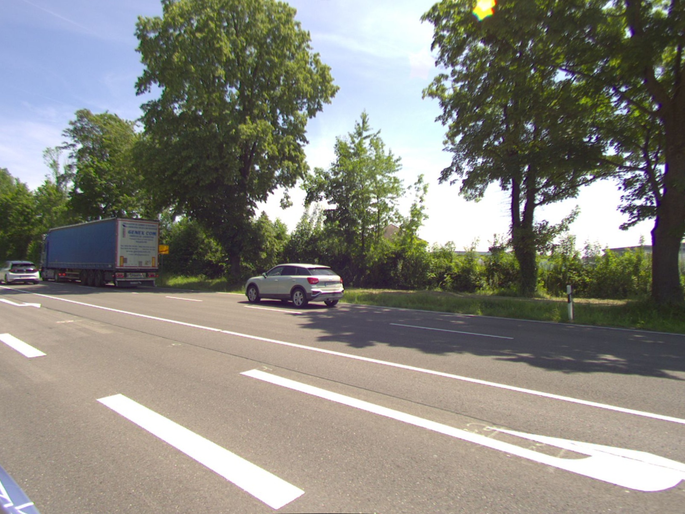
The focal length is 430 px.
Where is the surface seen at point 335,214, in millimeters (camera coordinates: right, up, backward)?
(-451, 2615, -26936)

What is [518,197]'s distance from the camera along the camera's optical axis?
21487 mm

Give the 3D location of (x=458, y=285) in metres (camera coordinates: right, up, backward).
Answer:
(7.03, -1.69, -26.18)

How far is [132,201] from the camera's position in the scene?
128 ft

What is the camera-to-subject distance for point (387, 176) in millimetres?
24559

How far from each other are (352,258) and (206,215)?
977 cm

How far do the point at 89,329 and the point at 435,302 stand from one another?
40.7ft

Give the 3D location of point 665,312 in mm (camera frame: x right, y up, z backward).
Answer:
(9520, -1588, -12923)

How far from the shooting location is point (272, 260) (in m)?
27.1

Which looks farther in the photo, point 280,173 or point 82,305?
point 280,173

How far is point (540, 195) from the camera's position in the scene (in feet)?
69.1

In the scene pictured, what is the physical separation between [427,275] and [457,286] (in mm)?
1930

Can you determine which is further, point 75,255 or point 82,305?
point 75,255

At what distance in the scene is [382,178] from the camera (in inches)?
1070

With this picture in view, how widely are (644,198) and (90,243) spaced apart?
28.6 meters

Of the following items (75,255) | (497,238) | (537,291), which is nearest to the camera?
(537,291)

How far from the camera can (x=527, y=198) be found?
2105cm

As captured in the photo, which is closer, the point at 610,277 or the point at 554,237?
the point at 554,237

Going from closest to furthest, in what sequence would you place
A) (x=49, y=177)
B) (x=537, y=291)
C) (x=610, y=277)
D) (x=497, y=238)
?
(x=537, y=291) < (x=610, y=277) < (x=497, y=238) < (x=49, y=177)

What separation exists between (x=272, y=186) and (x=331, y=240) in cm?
456

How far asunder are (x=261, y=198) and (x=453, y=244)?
1242cm

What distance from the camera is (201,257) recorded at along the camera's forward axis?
3550 centimetres

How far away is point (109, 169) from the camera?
45.6 metres
